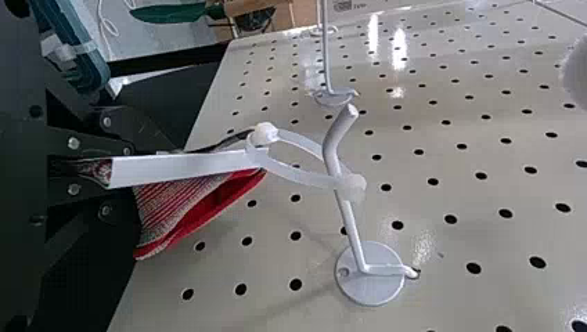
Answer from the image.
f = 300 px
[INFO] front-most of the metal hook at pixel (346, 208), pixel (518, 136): the metal hook at pixel (346, 208)
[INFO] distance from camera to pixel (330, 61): 336 mm
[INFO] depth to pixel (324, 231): 173 mm
